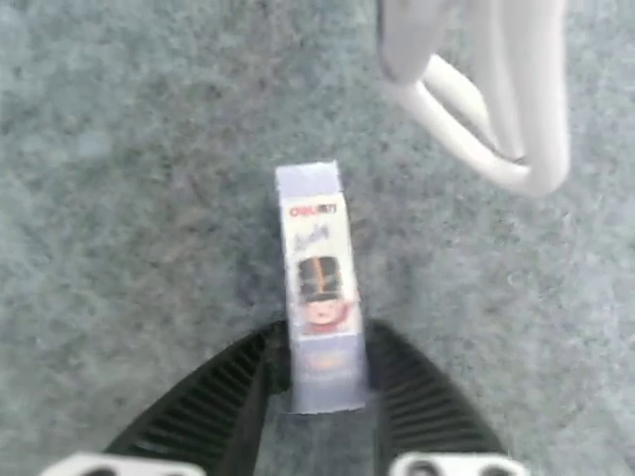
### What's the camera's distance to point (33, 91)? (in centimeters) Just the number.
12.7

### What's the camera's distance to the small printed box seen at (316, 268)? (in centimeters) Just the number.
11.6

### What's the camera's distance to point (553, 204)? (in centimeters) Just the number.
15.3

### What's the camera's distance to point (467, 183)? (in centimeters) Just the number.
14.9

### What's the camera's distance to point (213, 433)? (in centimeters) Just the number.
8.6

